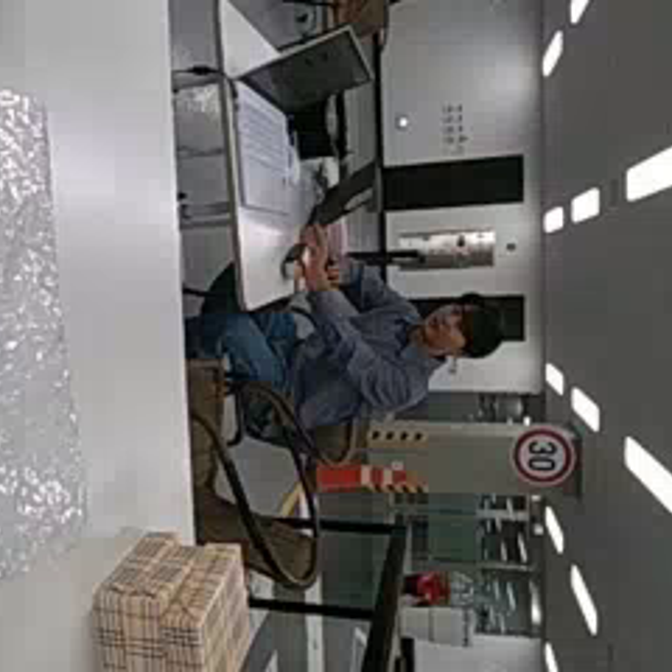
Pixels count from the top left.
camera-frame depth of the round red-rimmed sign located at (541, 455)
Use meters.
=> 4.56 m
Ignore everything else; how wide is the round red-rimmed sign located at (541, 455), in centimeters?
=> 45 cm
